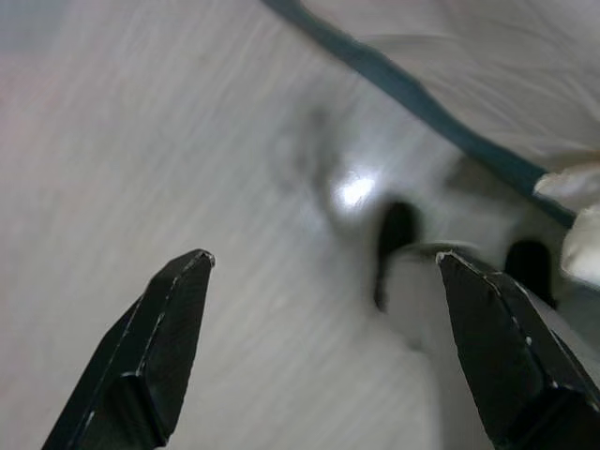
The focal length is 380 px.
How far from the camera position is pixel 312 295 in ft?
2.180

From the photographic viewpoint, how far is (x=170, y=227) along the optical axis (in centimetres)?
67.6

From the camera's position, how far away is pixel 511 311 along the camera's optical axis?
0.077 meters

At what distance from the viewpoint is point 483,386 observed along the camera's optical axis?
84 mm

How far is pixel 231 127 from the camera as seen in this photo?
0.655m

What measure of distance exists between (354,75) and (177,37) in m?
0.312

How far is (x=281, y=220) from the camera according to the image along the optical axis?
0.650 metres

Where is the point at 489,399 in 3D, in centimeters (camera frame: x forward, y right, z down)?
(8.1, 4.1, 3.8)

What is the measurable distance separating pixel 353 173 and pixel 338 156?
39 mm

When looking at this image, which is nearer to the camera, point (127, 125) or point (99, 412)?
point (99, 412)

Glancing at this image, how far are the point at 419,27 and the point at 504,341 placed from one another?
1.025 ft

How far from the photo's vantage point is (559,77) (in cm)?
27.0

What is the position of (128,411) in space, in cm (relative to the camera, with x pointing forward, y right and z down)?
(6.8, -3.1, 3.4)

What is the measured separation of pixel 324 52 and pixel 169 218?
0.392 metres

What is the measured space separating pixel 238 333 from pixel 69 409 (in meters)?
0.647

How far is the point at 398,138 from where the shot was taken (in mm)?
621

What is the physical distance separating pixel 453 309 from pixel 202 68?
2.140 feet

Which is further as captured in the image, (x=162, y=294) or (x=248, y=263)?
(x=248, y=263)

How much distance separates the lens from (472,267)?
9.5cm

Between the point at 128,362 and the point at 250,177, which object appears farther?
the point at 250,177

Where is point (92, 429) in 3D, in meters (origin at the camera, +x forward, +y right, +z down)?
(0.060, -0.033, 0.033)
